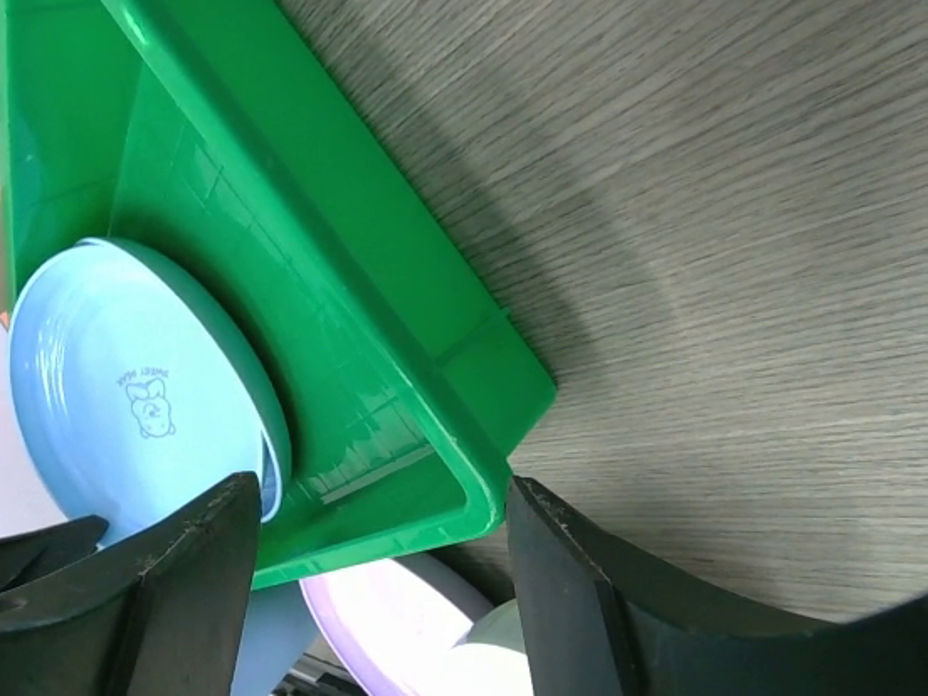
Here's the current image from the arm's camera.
Q: What is the forward (approach-axis) distance from the jaw tips to the stacked plates near (121,404)?
(A) 7.7 inches
(B) 16.6 inches
(C) 11.3 inches
A: A
Q: does the gripper need to shift left to line up with the stacked plates near (121,404)
(A) No
(B) Yes
A: B
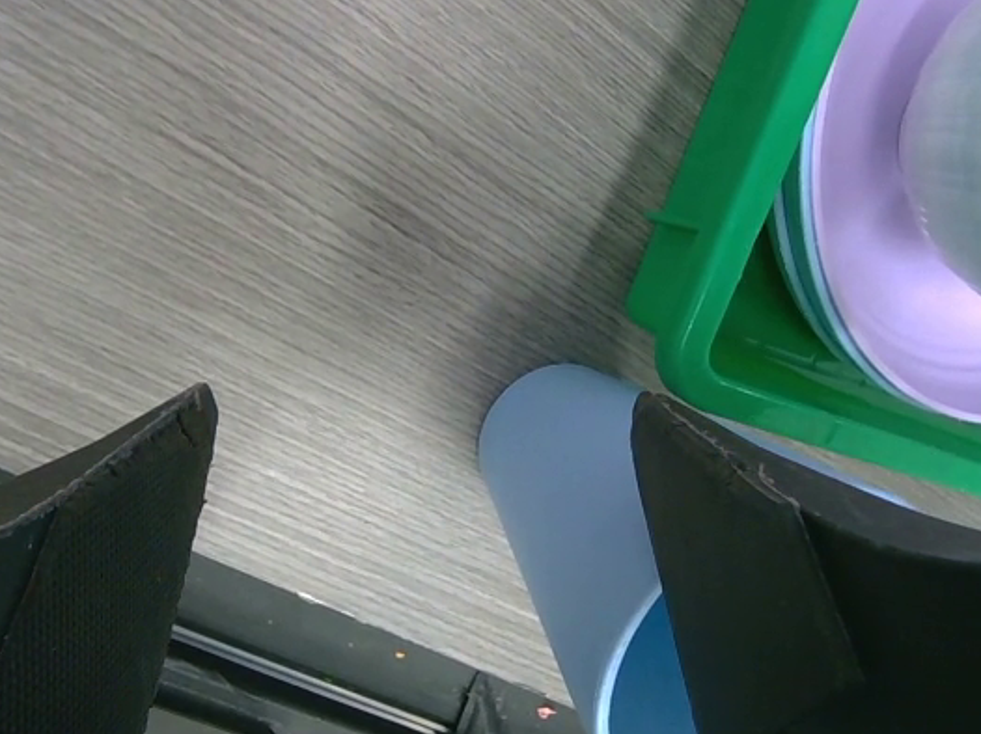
Q: What is the forward (approach-axis) distance from the jaw tips to the pale bowl near (978,146)?
(A) 2.9 inches
(B) 5.2 inches
A: A
Q: does the gripper need to shift left to line up with the cup near (577,509)
(A) Yes
(B) No
A: B
